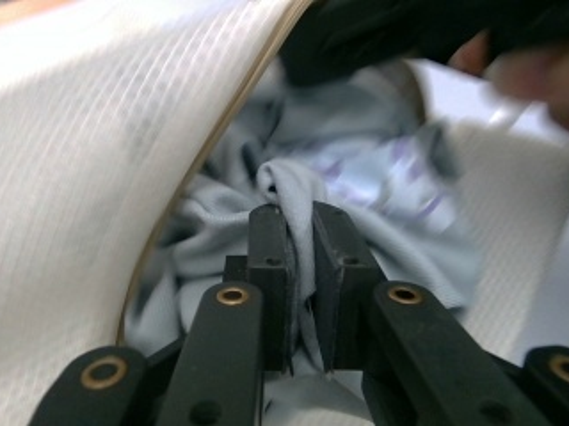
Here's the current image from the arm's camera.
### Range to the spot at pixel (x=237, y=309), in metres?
0.069 m.

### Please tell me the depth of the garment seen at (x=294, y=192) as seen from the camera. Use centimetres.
11.6 cm.

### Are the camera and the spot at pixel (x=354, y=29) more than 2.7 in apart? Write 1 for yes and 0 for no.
1

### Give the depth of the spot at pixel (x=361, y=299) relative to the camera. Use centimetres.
8.0 cm.

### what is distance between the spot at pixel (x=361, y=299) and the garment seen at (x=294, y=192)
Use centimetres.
4.5 cm.

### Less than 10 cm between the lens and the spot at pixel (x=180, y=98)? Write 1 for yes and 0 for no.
0

